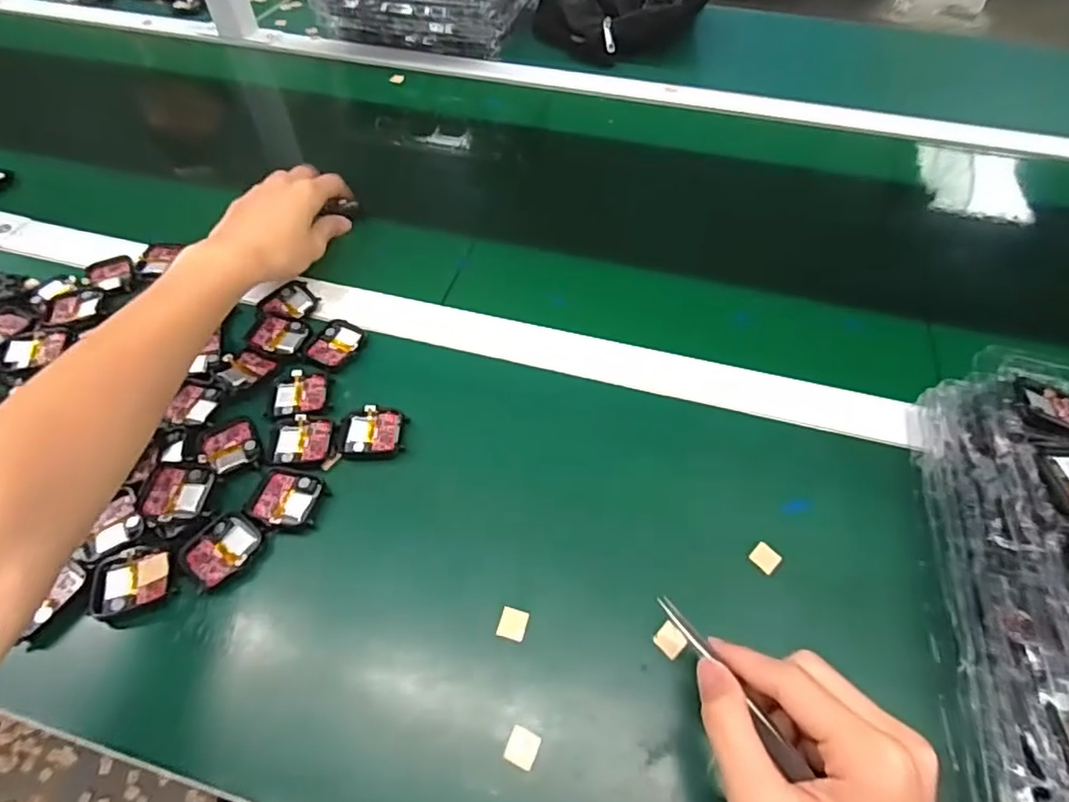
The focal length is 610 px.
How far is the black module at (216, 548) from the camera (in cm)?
38.0
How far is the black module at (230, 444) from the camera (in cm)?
42.6
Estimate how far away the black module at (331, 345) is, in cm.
48.6
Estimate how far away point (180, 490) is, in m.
0.39
